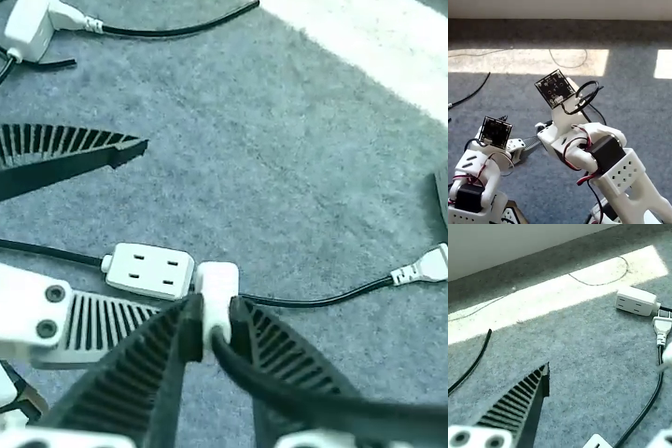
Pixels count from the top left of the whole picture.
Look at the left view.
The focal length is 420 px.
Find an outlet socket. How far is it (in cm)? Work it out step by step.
Position in the image: (149, 271)
Edge pixels: (143, 294), (151, 246)
Size in the image = sqrt((151 - 143)**2 + (294 - 246)**2) = 49 px
Real size ~ 2.9 cm
Distance = focal length * real size / size in the image = 420 * 2.9 / 49 = 24.9 cm
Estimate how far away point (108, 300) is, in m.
0.137
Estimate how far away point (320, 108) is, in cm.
30.7
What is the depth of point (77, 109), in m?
0.310
